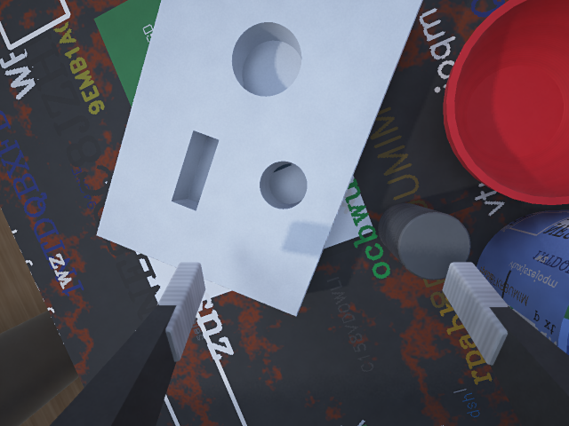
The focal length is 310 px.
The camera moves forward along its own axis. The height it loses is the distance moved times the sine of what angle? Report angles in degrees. 81
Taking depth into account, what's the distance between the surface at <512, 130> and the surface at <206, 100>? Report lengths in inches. 6
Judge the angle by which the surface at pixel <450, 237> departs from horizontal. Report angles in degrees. 0
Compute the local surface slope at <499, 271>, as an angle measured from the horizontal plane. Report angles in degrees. 85
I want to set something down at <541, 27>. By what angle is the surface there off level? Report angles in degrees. 60
